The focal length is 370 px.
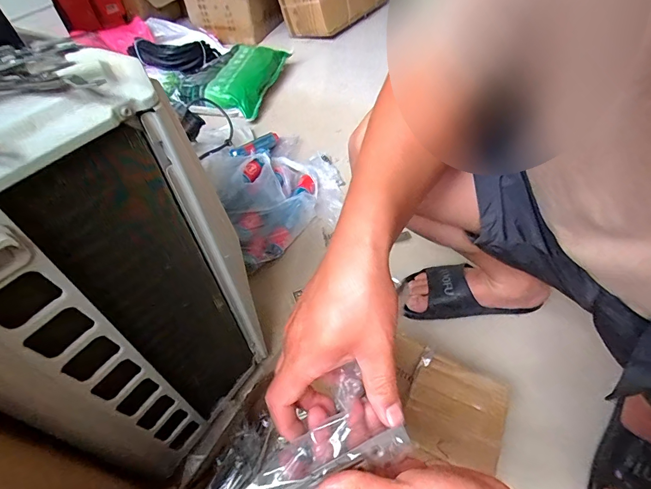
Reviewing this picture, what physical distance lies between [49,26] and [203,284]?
186.8cm

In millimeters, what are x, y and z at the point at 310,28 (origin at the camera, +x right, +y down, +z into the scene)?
(-67, -994, 1702)

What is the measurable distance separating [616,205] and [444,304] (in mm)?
469

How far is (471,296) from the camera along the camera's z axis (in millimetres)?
704

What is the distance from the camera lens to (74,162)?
29.7 centimetres

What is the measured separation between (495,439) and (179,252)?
1.550 ft

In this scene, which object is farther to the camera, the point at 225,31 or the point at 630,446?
the point at 225,31

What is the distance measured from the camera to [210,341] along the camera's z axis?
21.69 inches

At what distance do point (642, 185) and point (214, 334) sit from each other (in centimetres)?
51.4

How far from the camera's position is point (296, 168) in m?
1.015

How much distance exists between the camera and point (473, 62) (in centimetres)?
33.8

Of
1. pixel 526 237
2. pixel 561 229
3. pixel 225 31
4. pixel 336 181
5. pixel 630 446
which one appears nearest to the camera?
pixel 561 229

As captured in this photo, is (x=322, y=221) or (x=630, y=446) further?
(x=322, y=221)

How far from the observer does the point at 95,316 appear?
36.2 cm

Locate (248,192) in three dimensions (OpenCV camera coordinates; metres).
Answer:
(-0.181, -0.121, 0.869)

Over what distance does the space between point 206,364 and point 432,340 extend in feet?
1.387

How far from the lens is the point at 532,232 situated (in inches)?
18.39

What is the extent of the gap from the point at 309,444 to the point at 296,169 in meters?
0.804

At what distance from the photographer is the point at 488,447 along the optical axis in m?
0.484

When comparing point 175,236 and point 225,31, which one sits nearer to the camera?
point 175,236

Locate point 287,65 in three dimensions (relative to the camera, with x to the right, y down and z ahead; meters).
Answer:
(-0.163, -0.764, 1.575)

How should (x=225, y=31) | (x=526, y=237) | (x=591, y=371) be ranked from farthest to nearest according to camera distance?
1. (x=225, y=31)
2. (x=591, y=371)
3. (x=526, y=237)

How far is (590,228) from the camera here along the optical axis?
290 millimetres
